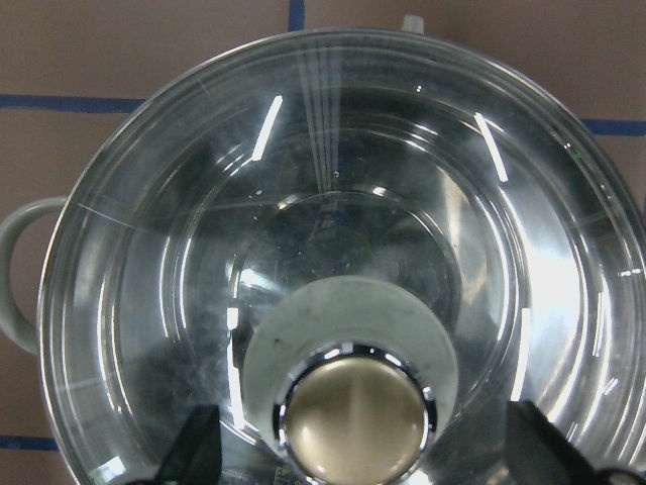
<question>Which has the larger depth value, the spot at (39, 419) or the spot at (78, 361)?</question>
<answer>the spot at (39, 419)</answer>
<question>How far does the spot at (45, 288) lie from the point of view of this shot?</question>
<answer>177mm</answer>
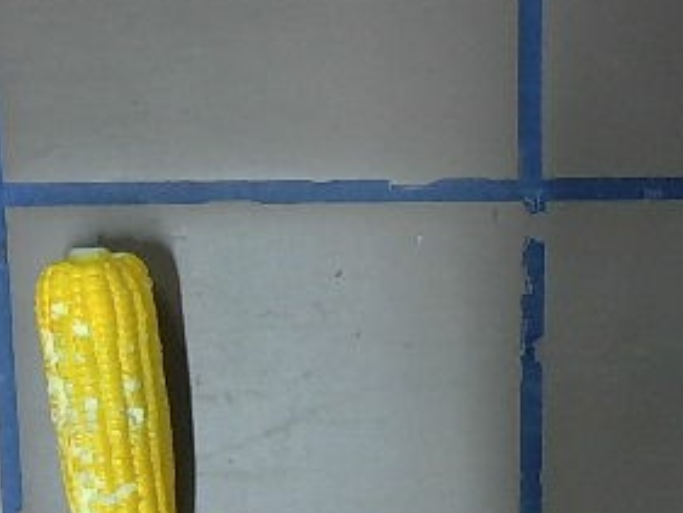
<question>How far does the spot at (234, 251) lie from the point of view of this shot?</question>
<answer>505mm</answer>
